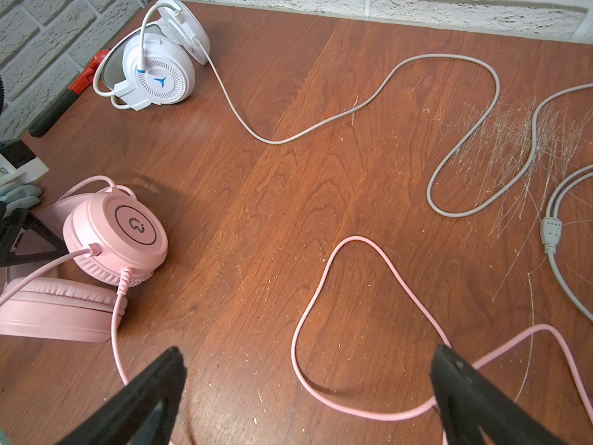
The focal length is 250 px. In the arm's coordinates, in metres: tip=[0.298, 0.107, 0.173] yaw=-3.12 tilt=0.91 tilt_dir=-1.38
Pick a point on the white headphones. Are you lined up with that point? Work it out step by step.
White headphones: pixel (146, 67)
Spot straight below the gripper: (339, 345)
Error right in the image ≈ -0.257 m
Error up in the image ≈ 0.349 m
Image right, in the arm's axes = (cos(yaw), sin(yaw)) = (cos(-3.12), sin(-3.12)) = (-1.000, -0.022)
Image up, in the arm's axes = (-sin(yaw), cos(yaw)) = (0.022, -1.000)
Move = error right × image right + error up × image up = -0.257 × (-1.000, -0.022) + 0.349 × (0.022, -1.000) = (0.265, -0.343) m
New position = tip + move = (0.298, 0.107) + (0.265, -0.343) = (0.563, -0.236) m
Distance to move = √(0.265² + (-0.343)²) = 0.433 m
Lined up (within 0.02 m)? 0.433 ≥ 0.02, so no
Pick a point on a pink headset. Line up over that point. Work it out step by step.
Pink headset: pixel (111, 232)
Spot straight below the gripper: (339, 345)
Error right in the image ≈ -0.213 m
Error up in the image ≈ 0.097 m
Image right, in the arm's axes = (cos(yaw), sin(yaw)) = (cos(-3.12), sin(-3.12)) = (-1.000, -0.022)
Image up, in the arm's axes = (-sin(yaw), cos(yaw)) = (0.022, -1.000)
Move = error right × image right + error up × image up = -0.213 × (-1.000, -0.022) + 0.097 × (0.022, -1.000) = (0.215, -0.092) m
New position = tip + move = (0.298, 0.107) + (0.215, -0.092) = (0.513, 0.015) m
Distance to move = √(0.215² + (-0.092)²) = 0.234 m
Lined up before the move (within 0.02 m)? 0.234 ≥ 0.02, so no
